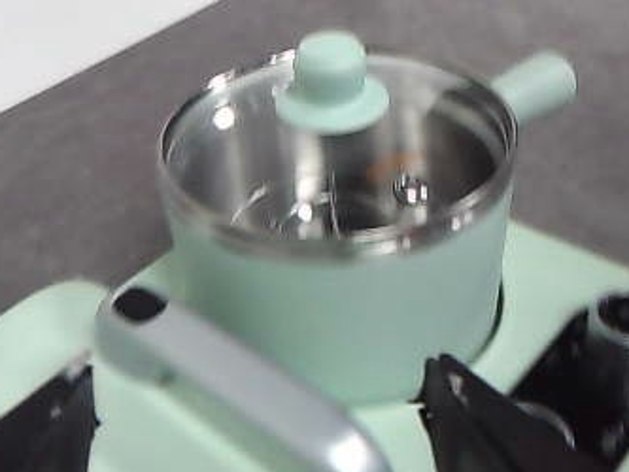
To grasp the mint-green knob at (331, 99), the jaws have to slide right.
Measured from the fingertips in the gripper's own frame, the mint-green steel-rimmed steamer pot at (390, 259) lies 5 cm to the right, 7 cm down and 19 cm forward.
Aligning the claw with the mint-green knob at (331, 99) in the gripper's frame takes 3 cm to the right and 2 cm down.
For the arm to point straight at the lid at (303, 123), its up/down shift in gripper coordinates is 3 cm down.
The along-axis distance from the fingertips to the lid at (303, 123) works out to 24 cm.
